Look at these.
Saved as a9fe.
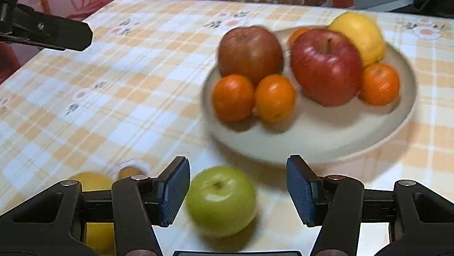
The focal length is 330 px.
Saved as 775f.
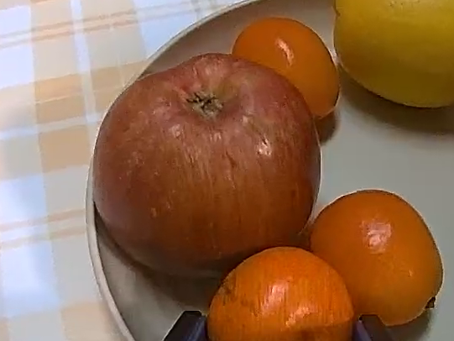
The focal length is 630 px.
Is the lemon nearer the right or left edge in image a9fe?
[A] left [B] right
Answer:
[B] right
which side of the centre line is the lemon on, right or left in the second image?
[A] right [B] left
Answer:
[A] right
